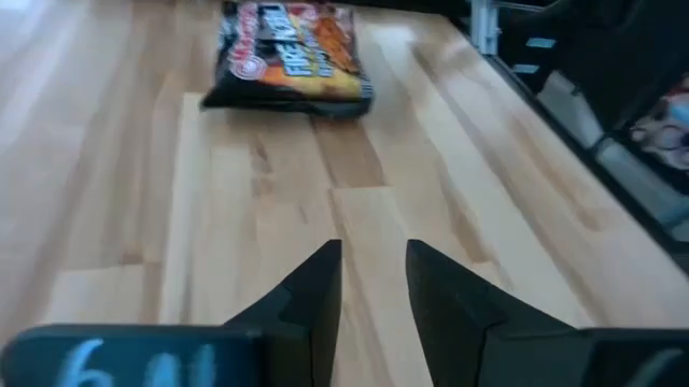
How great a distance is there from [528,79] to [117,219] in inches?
23.95

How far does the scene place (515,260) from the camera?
0.687 feet

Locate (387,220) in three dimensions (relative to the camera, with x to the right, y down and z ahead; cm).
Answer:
(2.4, 1.5, 21.2)

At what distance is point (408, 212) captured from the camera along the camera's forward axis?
8.65 inches

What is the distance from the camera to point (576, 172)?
0.930 ft

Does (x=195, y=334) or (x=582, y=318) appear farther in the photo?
(x=582, y=318)

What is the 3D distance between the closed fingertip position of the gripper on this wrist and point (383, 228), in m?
0.10

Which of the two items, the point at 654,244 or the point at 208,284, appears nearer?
the point at 208,284

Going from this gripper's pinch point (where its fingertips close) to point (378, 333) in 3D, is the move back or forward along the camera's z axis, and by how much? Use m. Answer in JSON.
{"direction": "forward", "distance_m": 0.055}

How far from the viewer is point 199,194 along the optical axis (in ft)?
0.65

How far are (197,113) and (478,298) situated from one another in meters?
0.23

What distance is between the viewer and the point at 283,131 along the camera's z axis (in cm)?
24.9

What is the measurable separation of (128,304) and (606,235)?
0.29m

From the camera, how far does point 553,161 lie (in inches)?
11.33

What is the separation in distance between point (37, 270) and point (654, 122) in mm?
2441

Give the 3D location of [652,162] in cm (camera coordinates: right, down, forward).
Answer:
(161.5, -17.9, 182.0)

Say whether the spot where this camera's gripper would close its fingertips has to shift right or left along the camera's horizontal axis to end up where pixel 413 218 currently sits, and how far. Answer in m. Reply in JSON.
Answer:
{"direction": "right", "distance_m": 0.032}

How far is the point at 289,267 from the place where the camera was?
7.05 inches

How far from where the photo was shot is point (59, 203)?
17.9 centimetres

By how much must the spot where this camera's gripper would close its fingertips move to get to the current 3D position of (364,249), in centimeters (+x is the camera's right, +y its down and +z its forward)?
(0.0, 1.1, 8.5)

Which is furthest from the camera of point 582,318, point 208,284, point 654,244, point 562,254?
point 654,244

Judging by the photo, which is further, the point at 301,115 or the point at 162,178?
the point at 301,115

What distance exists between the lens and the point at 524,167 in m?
0.27

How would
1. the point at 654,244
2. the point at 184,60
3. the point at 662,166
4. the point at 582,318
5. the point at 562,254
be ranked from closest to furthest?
the point at 582,318, the point at 562,254, the point at 654,244, the point at 184,60, the point at 662,166

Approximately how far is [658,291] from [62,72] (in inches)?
16.71

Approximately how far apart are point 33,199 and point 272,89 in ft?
0.47

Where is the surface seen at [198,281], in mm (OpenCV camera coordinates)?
(-70, 40, 165)
